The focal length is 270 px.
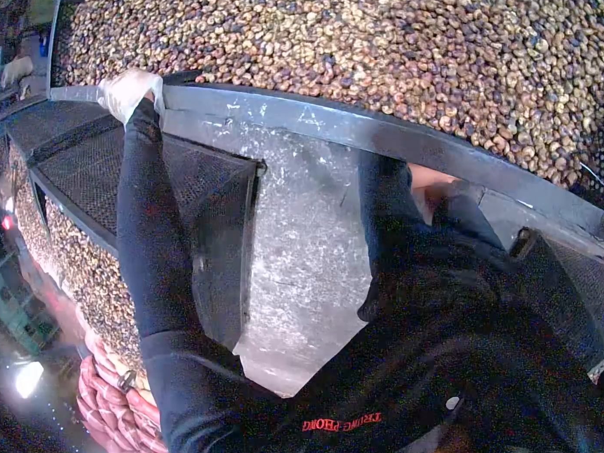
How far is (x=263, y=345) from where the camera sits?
97.79 inches

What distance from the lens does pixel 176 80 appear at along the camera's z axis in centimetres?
60.1

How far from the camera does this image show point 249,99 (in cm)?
30.9

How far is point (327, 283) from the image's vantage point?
68.76 inches

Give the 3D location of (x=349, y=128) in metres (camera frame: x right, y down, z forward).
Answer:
(0.052, -0.113, 0.287)

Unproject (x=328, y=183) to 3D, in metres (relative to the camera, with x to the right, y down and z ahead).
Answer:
(0.138, -0.222, 1.362)

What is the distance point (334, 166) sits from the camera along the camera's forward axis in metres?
1.29

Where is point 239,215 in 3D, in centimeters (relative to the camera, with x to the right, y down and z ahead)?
(-30.9, -5.1, 129.0)

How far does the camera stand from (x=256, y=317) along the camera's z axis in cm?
216.7

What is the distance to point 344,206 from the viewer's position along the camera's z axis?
1.41 meters

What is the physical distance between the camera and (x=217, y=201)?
3.560ft

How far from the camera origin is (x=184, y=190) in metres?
0.96
